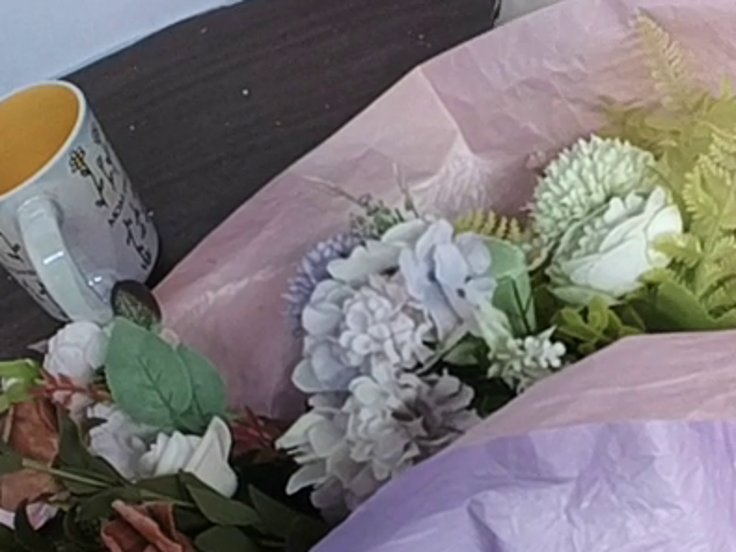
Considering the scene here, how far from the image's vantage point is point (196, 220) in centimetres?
39.2

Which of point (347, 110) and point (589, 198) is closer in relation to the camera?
point (589, 198)

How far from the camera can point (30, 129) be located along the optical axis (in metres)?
0.312

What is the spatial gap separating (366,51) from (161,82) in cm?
16.6

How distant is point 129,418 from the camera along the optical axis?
0.262 m

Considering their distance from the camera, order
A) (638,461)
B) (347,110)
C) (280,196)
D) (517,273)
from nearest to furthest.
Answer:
(638,461) → (517,273) → (280,196) → (347,110)

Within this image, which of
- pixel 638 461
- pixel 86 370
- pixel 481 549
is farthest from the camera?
pixel 86 370

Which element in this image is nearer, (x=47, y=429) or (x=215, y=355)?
(x=47, y=429)

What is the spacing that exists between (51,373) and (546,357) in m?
0.232

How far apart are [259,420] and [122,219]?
5.49 inches

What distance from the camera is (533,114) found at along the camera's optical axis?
31.2 cm

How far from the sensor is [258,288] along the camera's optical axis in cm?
33.6

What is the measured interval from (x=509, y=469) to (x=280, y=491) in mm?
94

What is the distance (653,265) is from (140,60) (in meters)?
0.460

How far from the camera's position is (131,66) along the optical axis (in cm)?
50.0

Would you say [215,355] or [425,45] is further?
[425,45]

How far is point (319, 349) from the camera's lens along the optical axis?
23.5cm

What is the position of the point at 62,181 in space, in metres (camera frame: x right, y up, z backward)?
(-0.145, 0.047, -0.274)

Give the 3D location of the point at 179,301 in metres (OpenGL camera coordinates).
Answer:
(-0.097, -0.012, -0.312)

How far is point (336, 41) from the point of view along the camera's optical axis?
0.484m

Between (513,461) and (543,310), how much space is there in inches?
2.66

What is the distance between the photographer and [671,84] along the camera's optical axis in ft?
0.838

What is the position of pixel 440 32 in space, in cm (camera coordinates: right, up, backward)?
(5.5, 19.7, -48.1)
